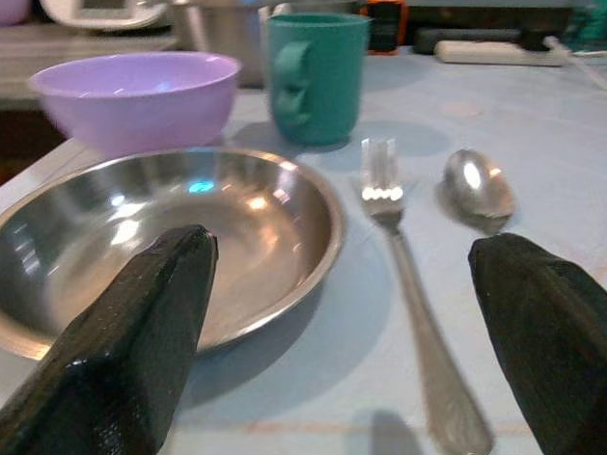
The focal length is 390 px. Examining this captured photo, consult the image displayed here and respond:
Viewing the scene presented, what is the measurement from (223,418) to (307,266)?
0.252ft

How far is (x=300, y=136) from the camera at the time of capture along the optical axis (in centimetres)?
30.9

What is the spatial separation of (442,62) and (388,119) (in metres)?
0.29

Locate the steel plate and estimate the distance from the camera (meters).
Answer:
(253,247), 0.210 meters

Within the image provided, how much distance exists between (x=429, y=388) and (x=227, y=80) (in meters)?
0.22

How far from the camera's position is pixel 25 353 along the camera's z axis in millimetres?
124

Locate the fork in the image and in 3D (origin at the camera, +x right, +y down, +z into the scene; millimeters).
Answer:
(401, 265), at (51, 20, 203)

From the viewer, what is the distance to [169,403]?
0.237 ft

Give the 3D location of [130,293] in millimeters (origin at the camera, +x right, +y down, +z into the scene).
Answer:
(-29, 11, 66)

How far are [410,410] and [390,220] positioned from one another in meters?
0.12

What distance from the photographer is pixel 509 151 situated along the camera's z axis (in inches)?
12.98

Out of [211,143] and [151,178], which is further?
[211,143]

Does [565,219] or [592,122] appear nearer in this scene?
[565,219]

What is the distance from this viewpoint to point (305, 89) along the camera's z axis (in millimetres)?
274

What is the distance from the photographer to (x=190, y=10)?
431 mm

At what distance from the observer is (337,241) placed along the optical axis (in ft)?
0.57

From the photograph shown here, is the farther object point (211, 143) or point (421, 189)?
point (211, 143)

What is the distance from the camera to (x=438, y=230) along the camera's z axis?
0.23 m

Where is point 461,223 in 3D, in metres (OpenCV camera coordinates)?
(0.096, -0.003, 0.237)
